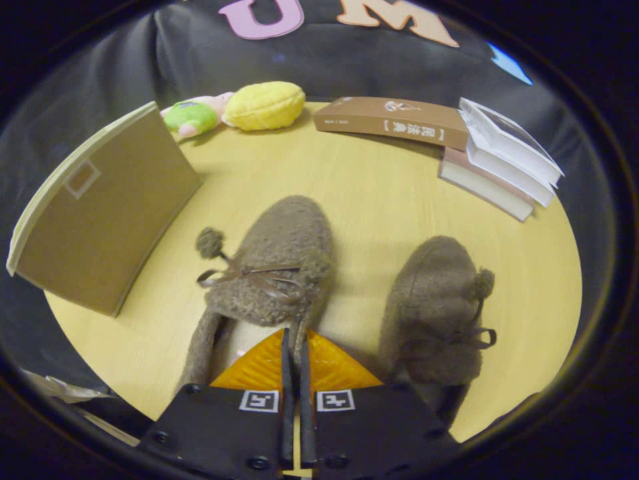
**Question:** Between the spot at pixel (218, 145) and the spot at pixel (369, 271), how far is it in inches? No need to be exact.
**Answer:** 16 inches

**Question:** What distance is there between the spot at pixel (140, 198) and the spot at pixel (374, 236) in inches? No need to be exact.
**Answer:** 11 inches

**Question:** what's the real distance the spot at pixel (436, 113) to the spot at pixel (161, 389)
Answer in inches. No need to be exact.
**Answer:** 24 inches

**Question:** What's the front-to-back distance from the spot at pixel (270, 319) to the spot at pixel (218, 145), relative to the camera in inches? No need to be exact.
**Answer:** 9 inches

**Question:** Who's farther from the camera here, the spot at pixel (161, 389) or the spot at pixel (436, 113)?
**Answer:** the spot at pixel (436, 113)

**Question:** Tell me the distance from the viewpoint to the spot at pixel (374, 236). Answer in inches. No need to be exact.
**Answer:** 9 inches

**Question:** How far is the spot at pixel (140, 198) from where the picture was taken in inches? No need to be exact.
**Answer:** 8 inches

